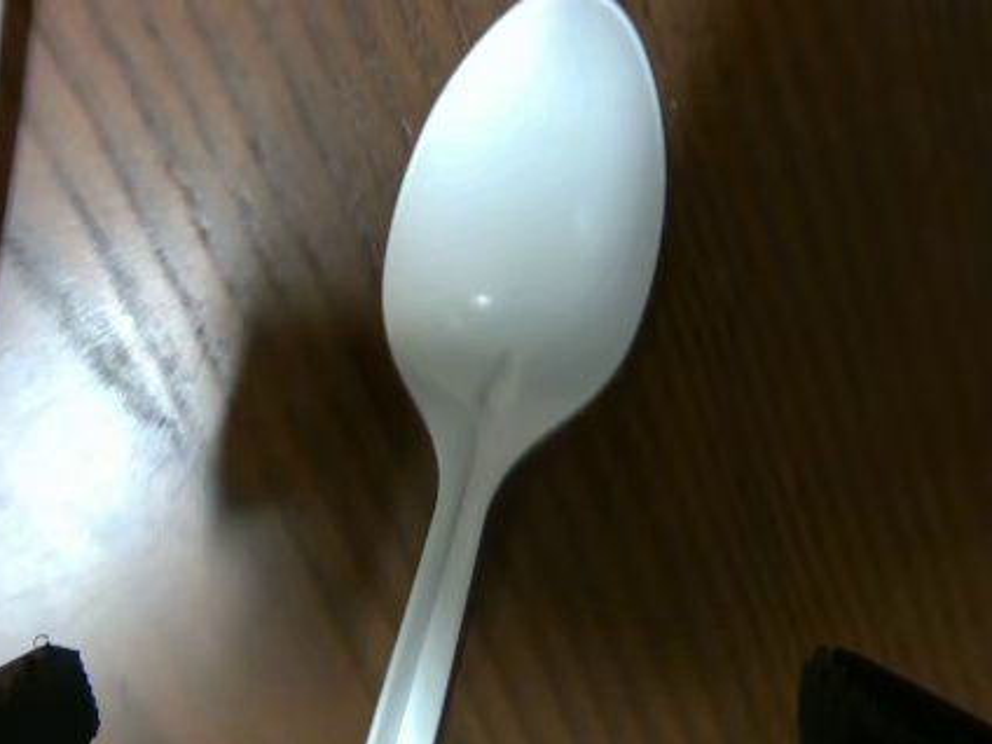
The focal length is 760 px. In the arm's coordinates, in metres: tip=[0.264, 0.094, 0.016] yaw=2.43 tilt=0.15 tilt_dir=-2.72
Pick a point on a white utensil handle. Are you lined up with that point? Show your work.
White utensil handle: at (412, 698)
Where the gripper would land: (418, 572)
Error right in the picture ≈ -0.001 m
Error up in the picture ≈ -0.025 m
Picture right, in the arm's axes = (cos(yaw), sin(yaw)) = (cos(2.43), sin(2.43)) = (-0.757, 0.653)
Picture up, in the arm's axes = (-sin(yaw), cos(yaw)) = (-0.653, -0.757)
Move = error right × picture right + error up × picture up = -0.001 × (-0.757, 0.653) + (-0.025) × (-0.653, -0.757) = (0.017, 0.018) m
Target = tip + move = (0.264, 0.094) + (0.017, 0.018) = (0.281, 0.112) m
Length of the move = √(0.017² + 0.018²) = 0.025 m
Lined up (within 0.02 m)? 0.025 ≥ 0.02, so no
